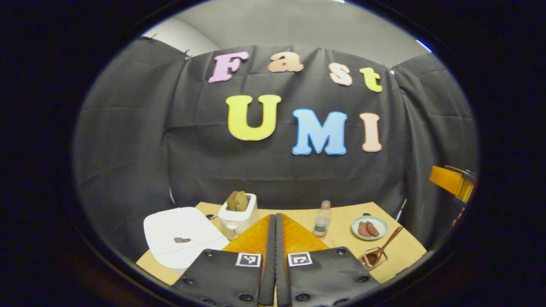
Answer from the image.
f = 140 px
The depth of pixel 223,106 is 82.8 cm.
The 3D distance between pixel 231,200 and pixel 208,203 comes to 43.7 cm.
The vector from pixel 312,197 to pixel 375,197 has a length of 55.8 cm.
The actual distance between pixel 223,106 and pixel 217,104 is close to 5.7 cm.
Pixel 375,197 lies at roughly 82.6 cm from the camera.
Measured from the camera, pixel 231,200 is 57.8 cm away.
